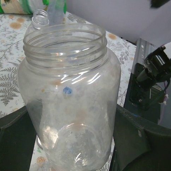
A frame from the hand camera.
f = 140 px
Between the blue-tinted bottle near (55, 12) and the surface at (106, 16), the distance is thirty-eight centimetres.
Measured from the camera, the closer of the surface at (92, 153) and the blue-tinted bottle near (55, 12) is the surface at (92, 153).
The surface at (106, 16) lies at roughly sixty-seven centimetres from the camera.
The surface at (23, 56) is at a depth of forty-three centimetres.
